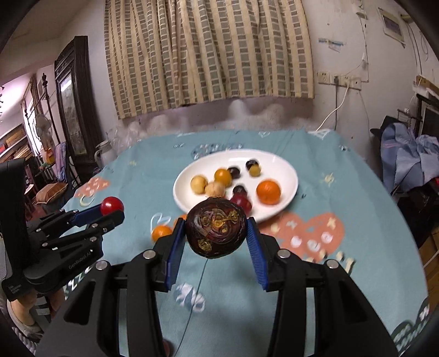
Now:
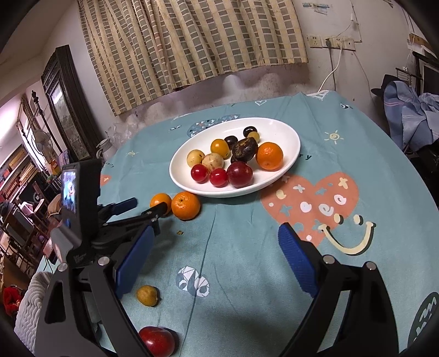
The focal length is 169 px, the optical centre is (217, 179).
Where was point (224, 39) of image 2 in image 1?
[238, 63]
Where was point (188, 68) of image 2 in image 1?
[198, 86]
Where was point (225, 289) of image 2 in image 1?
[220, 306]
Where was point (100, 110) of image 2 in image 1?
[105, 110]
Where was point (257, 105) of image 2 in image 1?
[260, 137]
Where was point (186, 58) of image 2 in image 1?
[199, 76]
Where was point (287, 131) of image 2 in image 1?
[287, 169]
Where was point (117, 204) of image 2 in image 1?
moved
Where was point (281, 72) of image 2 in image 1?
[286, 104]
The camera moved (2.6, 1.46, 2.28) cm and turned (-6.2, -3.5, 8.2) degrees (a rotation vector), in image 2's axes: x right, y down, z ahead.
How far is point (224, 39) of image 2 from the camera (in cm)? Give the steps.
Match in image 1: (238, 63)
Lens distortion: too large to triangulate
Estimated depth: about 68.7 cm
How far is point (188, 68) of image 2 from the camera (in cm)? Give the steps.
Match in image 1: (198, 86)
Lens distortion: too large to triangulate
Estimated depth: about 77.9 cm
